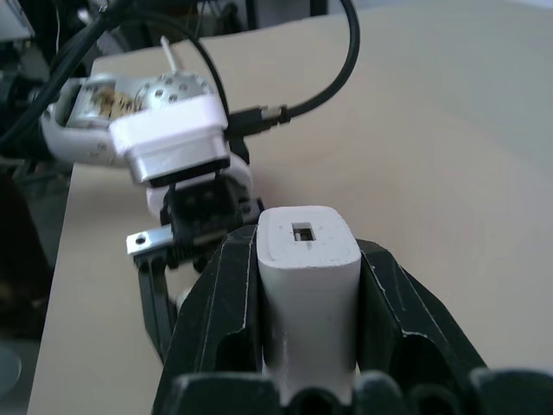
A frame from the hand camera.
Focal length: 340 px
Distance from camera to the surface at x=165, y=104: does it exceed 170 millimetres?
Yep.
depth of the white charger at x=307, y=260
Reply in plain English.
The depth is 68 millimetres.
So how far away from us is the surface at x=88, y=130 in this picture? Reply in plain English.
I'd estimate 225 millimetres.
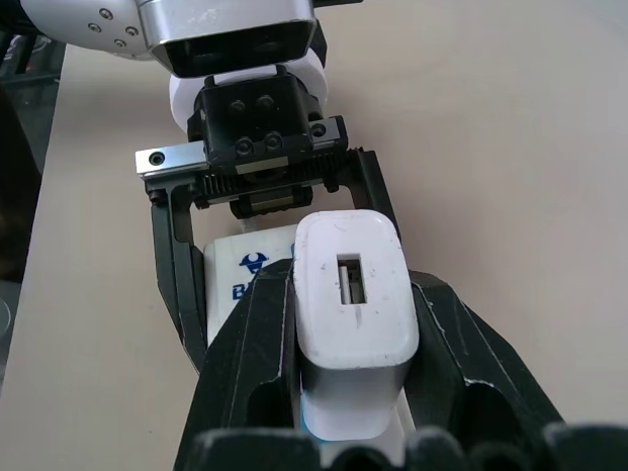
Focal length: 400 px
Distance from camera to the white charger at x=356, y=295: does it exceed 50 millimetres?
Yep.
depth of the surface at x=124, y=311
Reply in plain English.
The depth is 172 millimetres.
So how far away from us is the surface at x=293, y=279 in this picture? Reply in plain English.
I'd estimate 84 millimetres.
